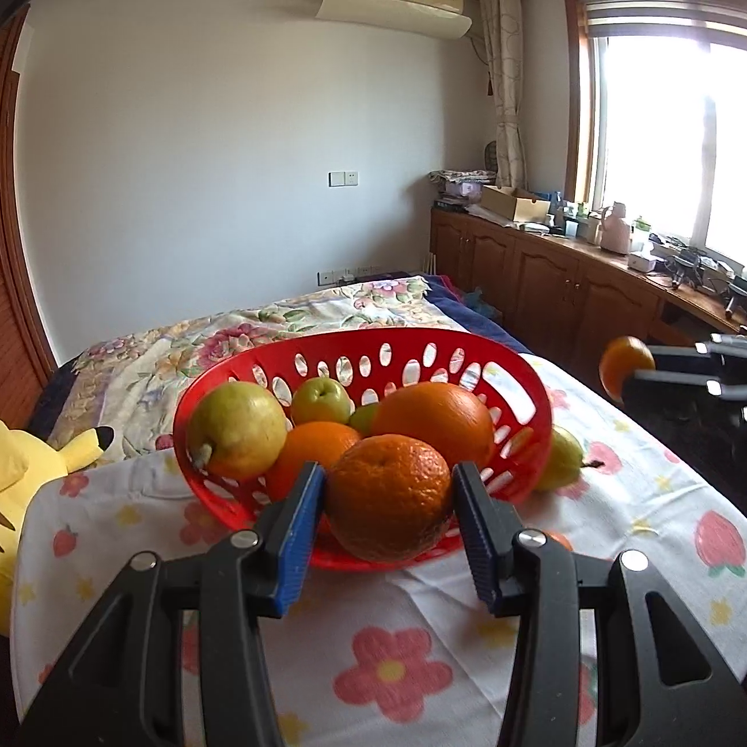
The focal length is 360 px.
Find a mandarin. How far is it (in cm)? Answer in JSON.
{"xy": [390, 497], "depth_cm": 10.1}
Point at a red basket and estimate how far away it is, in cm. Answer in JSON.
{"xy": [532, 395], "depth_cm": 23.3}
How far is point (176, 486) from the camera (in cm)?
26.7
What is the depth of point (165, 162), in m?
1.27
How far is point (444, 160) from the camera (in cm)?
192.5
